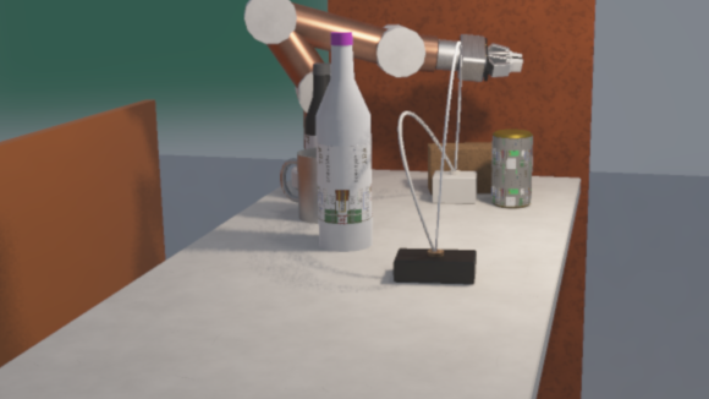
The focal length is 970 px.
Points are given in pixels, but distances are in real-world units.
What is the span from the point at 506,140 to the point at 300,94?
37.0cm

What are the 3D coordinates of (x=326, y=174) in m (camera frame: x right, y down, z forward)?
(-0.038, -0.035, 1.350)

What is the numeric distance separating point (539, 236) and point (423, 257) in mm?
262

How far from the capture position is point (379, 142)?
2.075 m

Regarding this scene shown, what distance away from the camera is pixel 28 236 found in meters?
1.609

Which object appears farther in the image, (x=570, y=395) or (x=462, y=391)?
(x=570, y=395)

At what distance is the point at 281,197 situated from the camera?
1689 millimetres

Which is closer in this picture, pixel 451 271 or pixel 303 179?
pixel 451 271

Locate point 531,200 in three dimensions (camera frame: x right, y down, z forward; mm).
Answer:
(292, 1, 1598)

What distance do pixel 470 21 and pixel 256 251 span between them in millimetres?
816

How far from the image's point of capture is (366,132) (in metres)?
1.345

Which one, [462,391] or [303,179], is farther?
[303,179]

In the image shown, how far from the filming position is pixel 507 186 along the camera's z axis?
5.157ft

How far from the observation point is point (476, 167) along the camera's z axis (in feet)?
5.494

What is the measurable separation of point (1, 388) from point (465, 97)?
1249mm

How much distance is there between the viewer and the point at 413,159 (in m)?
2.063

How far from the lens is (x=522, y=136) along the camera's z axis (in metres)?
1.554
